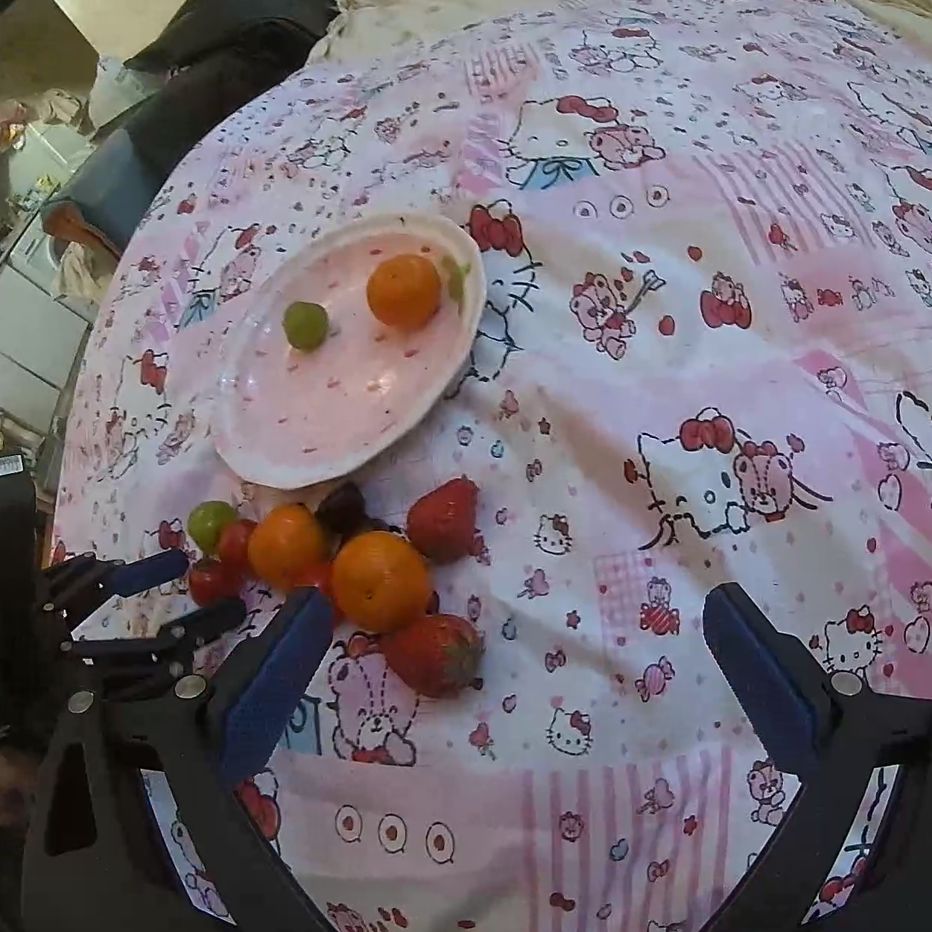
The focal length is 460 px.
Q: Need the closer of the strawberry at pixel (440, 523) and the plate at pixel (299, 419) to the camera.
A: Of the strawberry at pixel (440, 523) and the plate at pixel (299, 419), the camera is closer to the strawberry.
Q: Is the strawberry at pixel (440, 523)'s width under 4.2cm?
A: Yes
